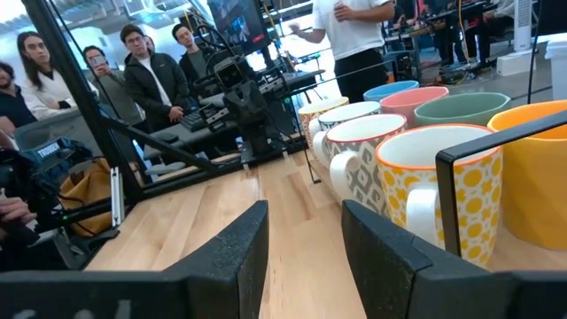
Prompt: Sideways adjustment for the yellow mug at pixel (534, 198)?
A: left by 18.0 centimetres B: right by 18.0 centimetres
Response: B: right by 18.0 centimetres

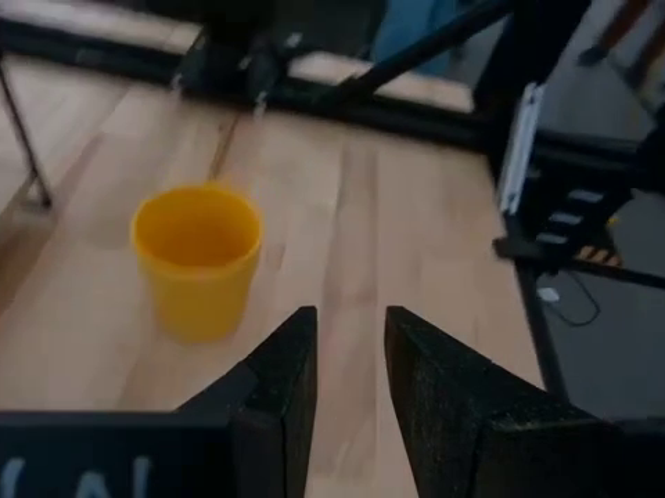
Prompt: Sideways adjustment for the yellow mug?
A: right by 10.6 centimetres B: left by 10.6 centimetres
Response: B: left by 10.6 centimetres

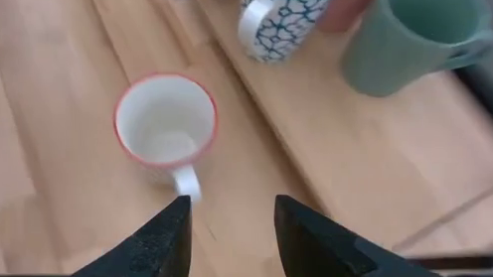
Prompt: Sideways adjustment for the green mug?
A: left by 15.2 centimetres B: right by 15.2 centimetres
Response: B: right by 15.2 centimetres

